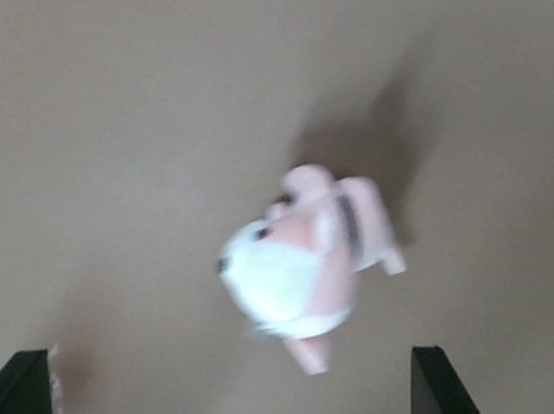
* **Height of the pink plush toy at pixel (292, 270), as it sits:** 16.6 centimeters.
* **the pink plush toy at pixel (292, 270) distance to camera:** 49.4 centimeters.
